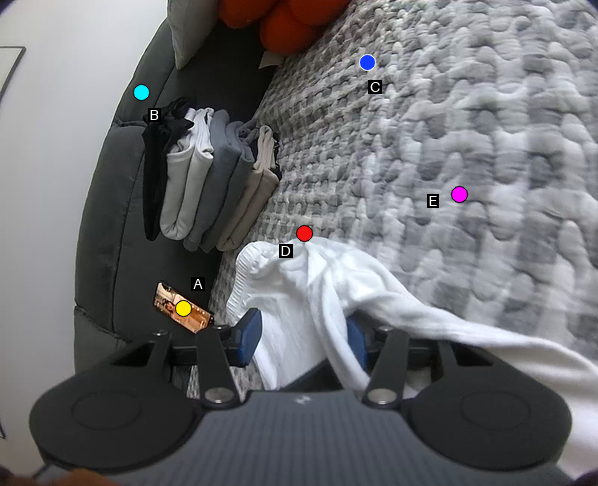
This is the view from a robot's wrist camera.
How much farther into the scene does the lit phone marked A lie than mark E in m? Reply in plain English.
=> About 0.465 metres.
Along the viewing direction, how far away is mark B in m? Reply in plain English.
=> The camera is 0.613 metres from mark B.
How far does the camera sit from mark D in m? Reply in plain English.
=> 0.293 metres.
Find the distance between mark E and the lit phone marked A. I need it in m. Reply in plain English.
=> Approximately 0.600 metres.
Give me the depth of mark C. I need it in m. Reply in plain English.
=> Roughly 0.242 metres.
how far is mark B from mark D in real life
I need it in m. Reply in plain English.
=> Somewhere around 0.711 metres.
